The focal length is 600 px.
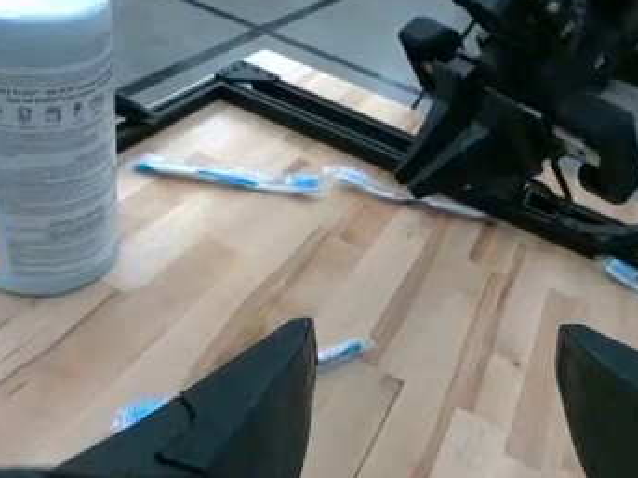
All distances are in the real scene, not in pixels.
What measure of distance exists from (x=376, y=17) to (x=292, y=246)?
3.357 meters

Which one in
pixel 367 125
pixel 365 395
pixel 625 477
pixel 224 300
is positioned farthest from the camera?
pixel 367 125

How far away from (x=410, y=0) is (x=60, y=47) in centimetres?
400.2

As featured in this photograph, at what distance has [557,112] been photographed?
32.2 centimetres

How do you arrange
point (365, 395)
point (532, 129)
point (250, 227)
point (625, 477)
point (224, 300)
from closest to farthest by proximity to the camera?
point (625, 477)
point (532, 129)
point (365, 395)
point (224, 300)
point (250, 227)

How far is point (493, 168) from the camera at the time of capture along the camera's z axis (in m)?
0.360

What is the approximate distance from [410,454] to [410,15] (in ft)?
12.301

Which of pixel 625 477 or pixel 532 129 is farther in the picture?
pixel 532 129

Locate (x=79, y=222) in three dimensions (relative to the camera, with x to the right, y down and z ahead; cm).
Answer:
(-16.8, -1.2, 44.5)

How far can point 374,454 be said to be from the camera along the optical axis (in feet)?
1.350

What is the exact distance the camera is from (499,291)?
570mm

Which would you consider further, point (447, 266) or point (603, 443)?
point (447, 266)

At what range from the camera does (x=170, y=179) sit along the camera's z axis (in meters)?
0.615

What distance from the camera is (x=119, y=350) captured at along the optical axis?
0.446m

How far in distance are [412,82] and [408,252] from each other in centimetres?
255.5

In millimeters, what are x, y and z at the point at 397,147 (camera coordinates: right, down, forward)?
(96, -110, 726)

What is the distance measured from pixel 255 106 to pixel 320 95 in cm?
10.0

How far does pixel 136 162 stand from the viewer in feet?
2.029

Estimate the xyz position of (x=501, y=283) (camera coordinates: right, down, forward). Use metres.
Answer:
(0.180, 0.044, 0.578)

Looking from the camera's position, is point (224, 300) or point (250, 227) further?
point (250, 227)

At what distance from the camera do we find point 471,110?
1.228 feet

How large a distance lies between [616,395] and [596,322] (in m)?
0.531

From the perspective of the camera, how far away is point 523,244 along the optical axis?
2.085ft
